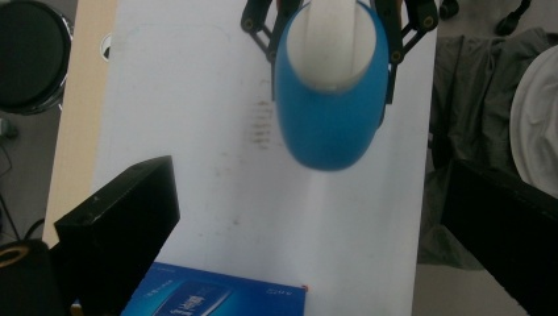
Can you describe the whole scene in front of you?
I see a white work surface with some dark smudges on it, and a rounded blue and white object held by a black gripper at the top. A blue box lies at the bottom edge, and the black jaws of my own gripper show on the left and right. Beyond the table there is a dark round object on the left and a grey cloth on the right.
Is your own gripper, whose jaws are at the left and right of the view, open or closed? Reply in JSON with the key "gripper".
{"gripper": "open"}
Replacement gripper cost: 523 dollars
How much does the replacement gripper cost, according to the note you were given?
The replacement gripper costs 523 dollars.
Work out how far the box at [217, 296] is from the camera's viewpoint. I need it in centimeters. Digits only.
34.7
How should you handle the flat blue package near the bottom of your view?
I should grip it gently by its edges so that it doesn't get crushed.
